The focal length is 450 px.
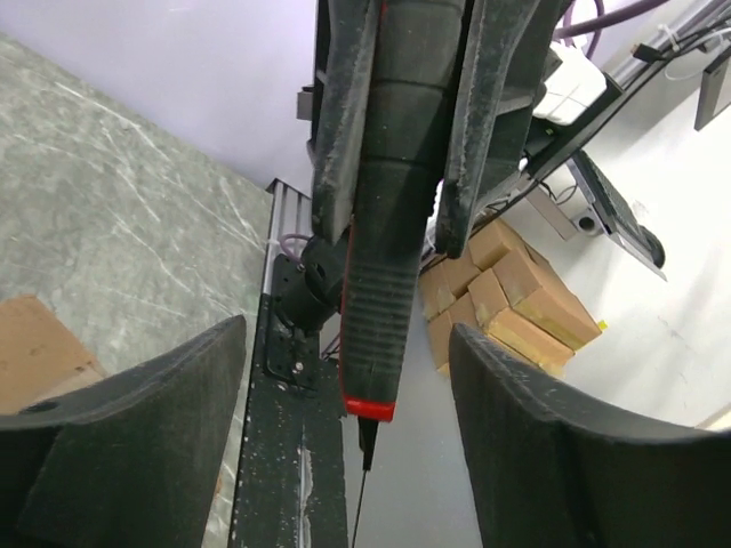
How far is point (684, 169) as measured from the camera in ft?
3.02

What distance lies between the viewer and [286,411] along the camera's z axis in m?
0.46

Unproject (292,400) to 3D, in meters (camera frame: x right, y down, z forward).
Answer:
(-0.076, 0.132, 0.478)

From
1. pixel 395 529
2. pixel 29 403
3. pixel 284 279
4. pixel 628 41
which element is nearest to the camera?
pixel 29 403

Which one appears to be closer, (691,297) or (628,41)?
(628,41)

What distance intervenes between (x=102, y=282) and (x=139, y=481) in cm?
39.3

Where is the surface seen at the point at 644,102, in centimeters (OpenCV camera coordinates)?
(51.6, -32.1, 81.3)

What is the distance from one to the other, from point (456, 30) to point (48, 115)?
0.58 m

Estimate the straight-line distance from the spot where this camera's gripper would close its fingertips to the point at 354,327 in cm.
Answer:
4.9

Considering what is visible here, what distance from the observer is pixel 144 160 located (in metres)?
0.57

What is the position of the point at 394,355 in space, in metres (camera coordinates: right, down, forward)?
(0.007, 0.018, 0.102)

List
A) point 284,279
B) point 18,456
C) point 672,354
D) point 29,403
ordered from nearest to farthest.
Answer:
point 18,456, point 29,403, point 284,279, point 672,354

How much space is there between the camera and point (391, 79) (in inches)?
3.52

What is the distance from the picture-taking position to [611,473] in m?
0.05

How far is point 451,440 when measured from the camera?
0.63 metres

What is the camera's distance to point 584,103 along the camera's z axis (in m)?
0.42

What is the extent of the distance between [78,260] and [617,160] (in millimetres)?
933

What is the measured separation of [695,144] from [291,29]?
0.81m

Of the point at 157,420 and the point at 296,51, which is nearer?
the point at 157,420

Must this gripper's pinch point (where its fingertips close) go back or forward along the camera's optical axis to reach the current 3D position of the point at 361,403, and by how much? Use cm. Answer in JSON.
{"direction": "back", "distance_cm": 4.4}

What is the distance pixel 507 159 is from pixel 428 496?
1.603ft

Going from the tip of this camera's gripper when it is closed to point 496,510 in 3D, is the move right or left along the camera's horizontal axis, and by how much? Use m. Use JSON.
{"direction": "right", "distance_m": 0.035}

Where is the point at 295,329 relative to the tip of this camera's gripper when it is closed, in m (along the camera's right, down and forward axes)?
(-0.077, 0.045, 0.390)

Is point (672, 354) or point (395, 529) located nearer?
point (395, 529)

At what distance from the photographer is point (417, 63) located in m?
0.09

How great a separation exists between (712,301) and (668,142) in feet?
1.99

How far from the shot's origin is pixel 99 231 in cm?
45.1
